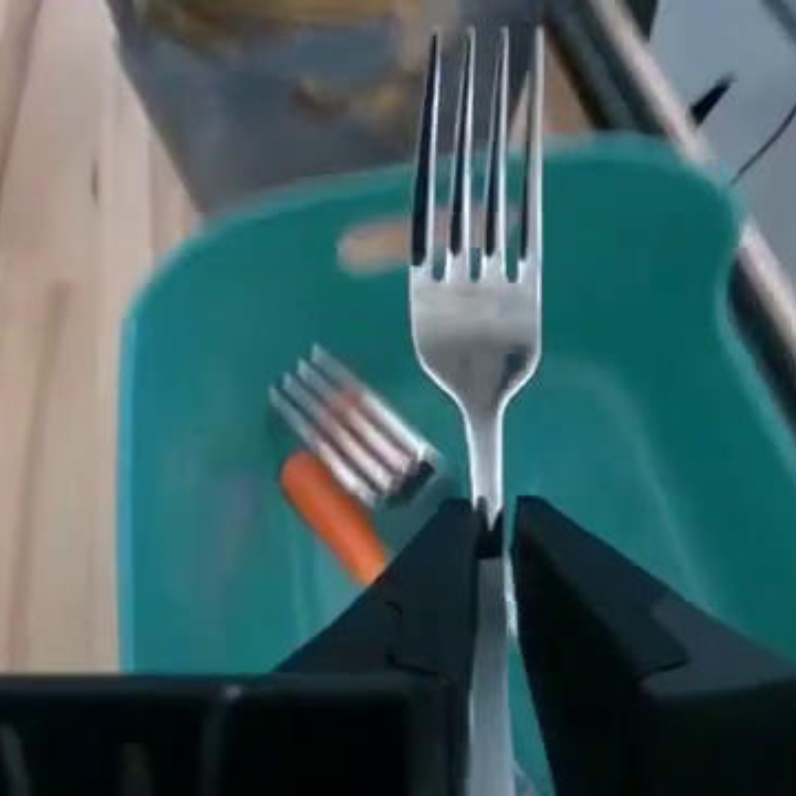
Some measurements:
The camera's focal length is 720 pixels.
Is the part of the teal bin @ [660, 443] lost if only the right half of the frame is kept?
no

If the orange-handled fork @ [339, 478] were turned to face away from the silver fork @ [478, 330], which way would it face in the image, left or right?
left

Suppose a depth sensor's output is colored so far things are bright and near things are dark. Which of the orange-handled fork @ [339, 478] or the silver fork @ [478, 330] shows up brighter?
the orange-handled fork

In pixel coordinates where y counts downward from the top row, which of the silver fork @ [478, 330] or the orange-handled fork @ [339, 478] has the larger y value?
the orange-handled fork

Suppose the robot picks up the orange-handled fork @ [339, 478], then the silver fork @ [478, 330]. Which way does its hand move between the picks, left or right?
right

